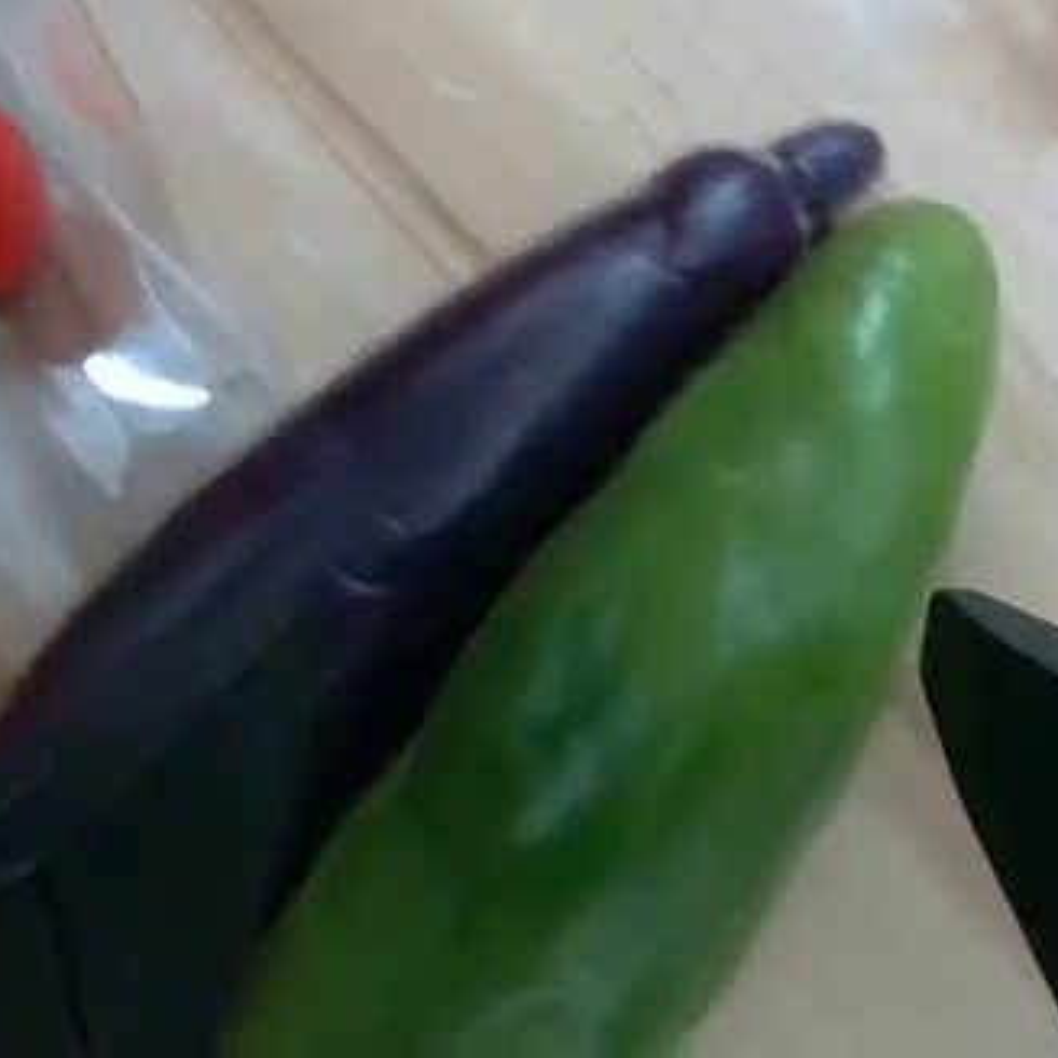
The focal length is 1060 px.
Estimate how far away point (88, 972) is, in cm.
6.1
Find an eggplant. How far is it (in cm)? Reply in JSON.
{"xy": [396, 509], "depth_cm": 12.9}
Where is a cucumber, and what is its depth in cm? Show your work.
Pixel: (684, 671)
Opposite edges: (516, 580), (832, 799)
Size in the image = √((832 − 516)² + (799 − 580)²) = 384 px
True size ≈ 4.5 cm
Depth = focal length × true size / size in the image = 1060 × 4.5 / 384 = 12.4 cm
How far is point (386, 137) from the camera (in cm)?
18.5
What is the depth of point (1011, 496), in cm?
15.5
